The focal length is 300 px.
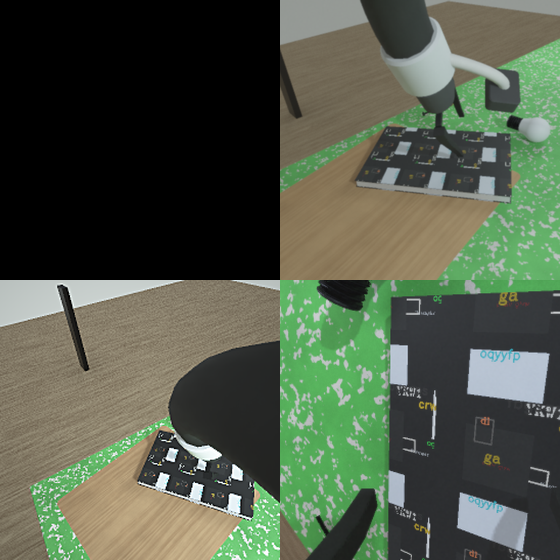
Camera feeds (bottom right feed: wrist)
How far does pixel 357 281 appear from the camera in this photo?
0.165 meters

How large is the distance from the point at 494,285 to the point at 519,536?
0.413 ft

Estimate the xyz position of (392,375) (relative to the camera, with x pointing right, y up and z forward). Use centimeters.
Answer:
(-1.5, 2.6, 17.4)

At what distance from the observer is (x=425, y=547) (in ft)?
0.592

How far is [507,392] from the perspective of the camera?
0.135m

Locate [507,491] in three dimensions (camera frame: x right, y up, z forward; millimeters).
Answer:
(44, -36, 143)

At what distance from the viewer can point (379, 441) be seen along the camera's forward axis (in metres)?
0.209

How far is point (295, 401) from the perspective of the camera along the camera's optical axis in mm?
257

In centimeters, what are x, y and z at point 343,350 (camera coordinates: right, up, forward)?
(-5.2, 4.8, 21.5)

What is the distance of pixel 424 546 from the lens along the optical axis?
181 millimetres

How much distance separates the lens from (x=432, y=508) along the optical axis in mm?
172

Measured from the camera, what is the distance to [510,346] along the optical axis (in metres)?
0.131

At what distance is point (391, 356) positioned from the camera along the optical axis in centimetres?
17.2

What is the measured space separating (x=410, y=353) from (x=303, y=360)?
0.114 meters
